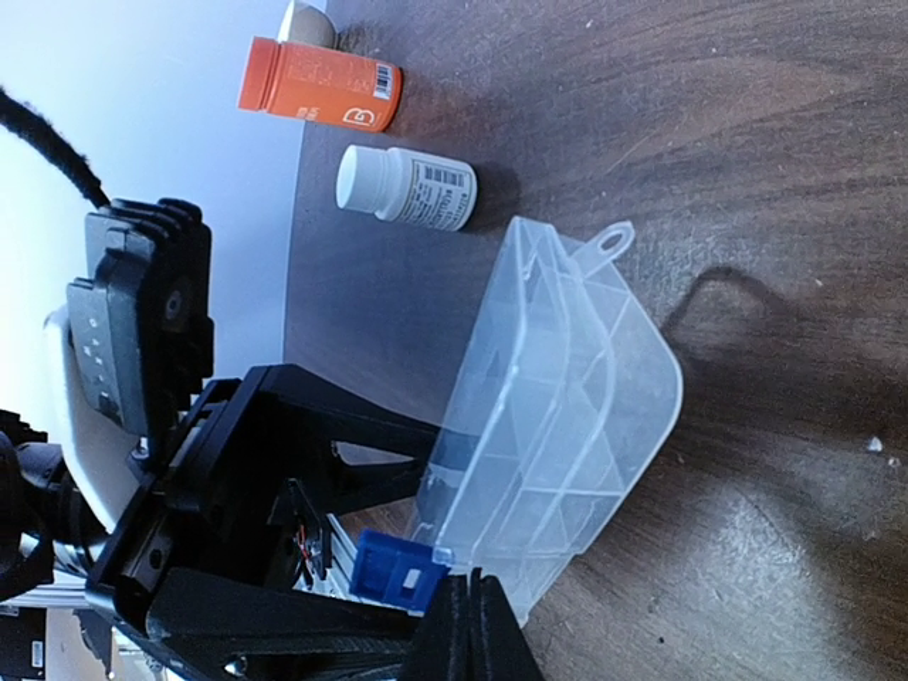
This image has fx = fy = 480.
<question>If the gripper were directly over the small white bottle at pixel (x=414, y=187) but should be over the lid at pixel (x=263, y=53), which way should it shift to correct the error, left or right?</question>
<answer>left</answer>
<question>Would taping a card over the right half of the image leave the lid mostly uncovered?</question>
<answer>yes</answer>
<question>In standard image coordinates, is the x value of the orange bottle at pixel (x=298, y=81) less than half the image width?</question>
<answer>yes</answer>
